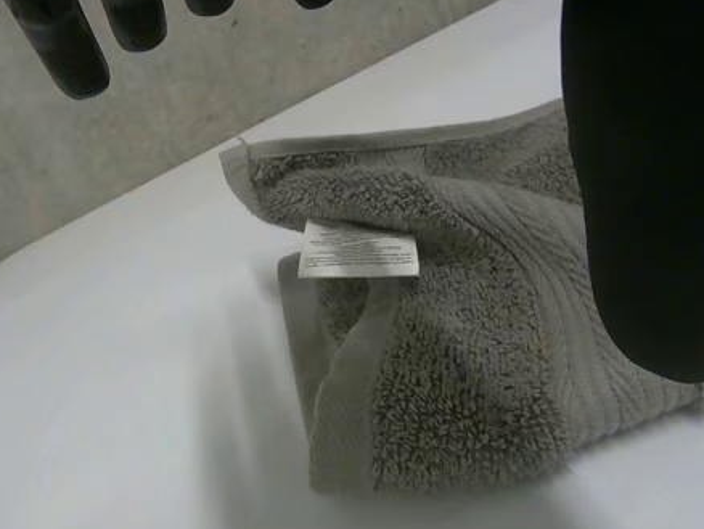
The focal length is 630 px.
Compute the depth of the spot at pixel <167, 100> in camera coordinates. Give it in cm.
63.1 cm
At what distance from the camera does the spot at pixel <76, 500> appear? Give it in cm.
25.4 cm
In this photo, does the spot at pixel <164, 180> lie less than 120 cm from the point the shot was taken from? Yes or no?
yes
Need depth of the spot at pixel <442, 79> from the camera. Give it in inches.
21.0 in
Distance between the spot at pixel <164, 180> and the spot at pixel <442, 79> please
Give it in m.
0.294 m
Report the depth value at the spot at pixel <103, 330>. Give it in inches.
15.3 in
